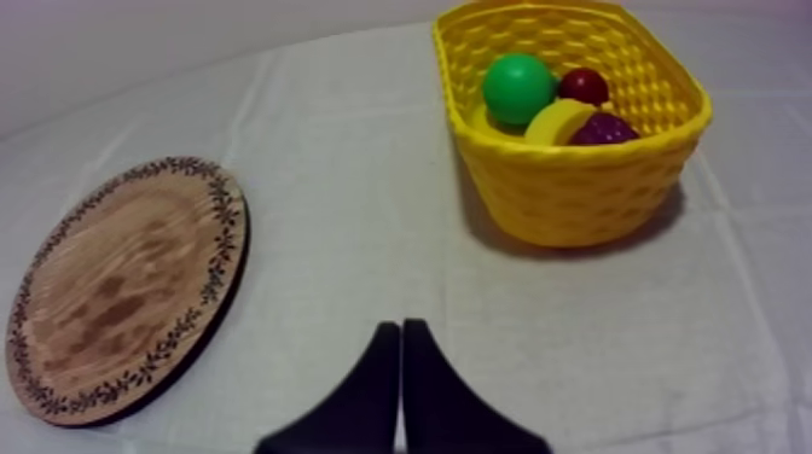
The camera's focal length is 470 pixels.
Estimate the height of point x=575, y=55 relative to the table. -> 4.6 cm
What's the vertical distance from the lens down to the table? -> 26.7 cm
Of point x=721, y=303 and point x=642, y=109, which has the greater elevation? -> point x=642, y=109
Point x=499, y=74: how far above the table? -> 5.3 cm
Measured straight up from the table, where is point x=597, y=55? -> 5.0 cm
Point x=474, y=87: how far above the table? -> 3.1 cm
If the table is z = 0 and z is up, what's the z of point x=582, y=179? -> 8.1 cm
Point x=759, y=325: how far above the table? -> 0.0 cm
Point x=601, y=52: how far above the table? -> 5.5 cm
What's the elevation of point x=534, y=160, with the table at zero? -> 9.8 cm
